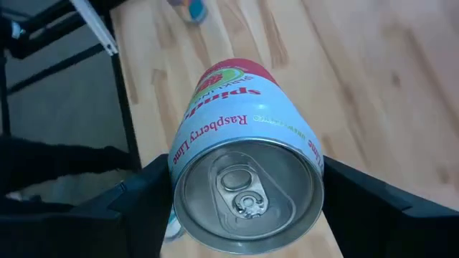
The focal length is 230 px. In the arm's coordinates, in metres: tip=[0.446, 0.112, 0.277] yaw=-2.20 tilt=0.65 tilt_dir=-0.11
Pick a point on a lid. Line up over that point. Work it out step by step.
Lid: pixel (249, 196)
Where the gripper would land: (250, 168)
Error right in the picture: about 0.002 m
Error up in the picture: about -0.012 m
Picture right, in the arm's axes = (cos(yaw), sin(yaw)) = (cos(-2.20), sin(-2.20)) = (-0.589, -0.808)
Picture up, in the arm's axes = (-sin(yaw), cos(yaw)) = (0.808, -0.589)
Move = error right * picture right + error up * picture up = 0.002 * (-0.589, -0.808) + (-0.012) * (0.808, -0.589) = (-0.011, 0.005) m
New position = tip + move = (0.446, 0.112) + (-0.011, 0.005) = (0.435, 0.117) m
Length of the move = sqrt((-0.011)^2 + 0.005^2) = 0.012 m
Lined up before moving (within 0.02 m)? 0.012 < 0.02, so yes
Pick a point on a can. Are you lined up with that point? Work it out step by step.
Can: pixel (246, 158)
Where the gripper would land: (250, 168)
Error right in the picture: about 0.004 m
Error up in the picture: about 0.003 m
Picture right, in the arm's axes = (cos(yaw), sin(yaw)) = (cos(-2.20), sin(-2.20)) = (-0.589, -0.808)
Picture up, in the arm's axes = (-sin(yaw), cos(yaw)) = (0.808, -0.589)
Move = error right * picture right + error up * picture up = 0.004 * (-0.589, -0.808) + 0.003 * (0.808, -0.589) = (0.000, -0.005) m
New position = tip + move = (0.446, 0.112) + (0.000, -0.005) = (0.446, 0.107) m
Length of the move = sqrt(0.000^2 + (-0.005)^2) = 0.005 m
Lined up (within 0.02 m)? 0.005 < 0.02, so yes
